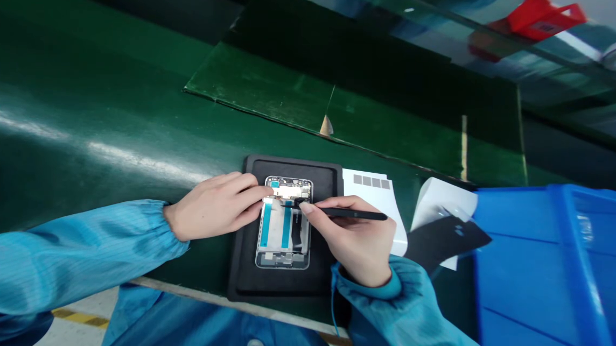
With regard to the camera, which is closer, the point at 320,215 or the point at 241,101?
the point at 320,215

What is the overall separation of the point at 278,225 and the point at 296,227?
0.027m

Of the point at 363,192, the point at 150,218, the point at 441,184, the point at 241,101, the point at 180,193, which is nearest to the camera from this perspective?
the point at 150,218

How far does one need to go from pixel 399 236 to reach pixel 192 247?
1.018 feet

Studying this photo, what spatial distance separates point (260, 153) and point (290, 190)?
3.48 inches

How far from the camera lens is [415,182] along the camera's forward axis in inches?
16.67

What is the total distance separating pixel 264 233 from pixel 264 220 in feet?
0.076

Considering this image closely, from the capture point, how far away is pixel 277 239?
0.249m

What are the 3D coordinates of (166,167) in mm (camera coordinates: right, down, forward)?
(-195, -9, 191)

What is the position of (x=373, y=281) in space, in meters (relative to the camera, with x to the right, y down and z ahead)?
(0.060, 0.148, 0.225)

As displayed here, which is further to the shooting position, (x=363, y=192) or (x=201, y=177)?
(x=363, y=192)

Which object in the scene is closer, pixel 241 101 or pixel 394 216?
pixel 241 101

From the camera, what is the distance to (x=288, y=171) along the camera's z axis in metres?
0.277

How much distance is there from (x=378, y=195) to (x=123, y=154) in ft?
1.360

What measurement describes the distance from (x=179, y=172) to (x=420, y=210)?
1.380ft

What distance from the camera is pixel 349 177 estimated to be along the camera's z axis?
0.345 meters

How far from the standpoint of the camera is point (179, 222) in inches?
6.05

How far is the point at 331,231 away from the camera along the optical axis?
0.219 meters

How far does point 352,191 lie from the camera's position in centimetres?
33.5

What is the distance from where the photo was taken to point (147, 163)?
17.7 cm

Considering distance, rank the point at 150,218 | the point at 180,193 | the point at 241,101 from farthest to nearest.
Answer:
1. the point at 241,101
2. the point at 180,193
3. the point at 150,218

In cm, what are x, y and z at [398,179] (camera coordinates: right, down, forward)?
(15.1, 1.3, 40.3)

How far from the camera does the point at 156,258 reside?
130 mm
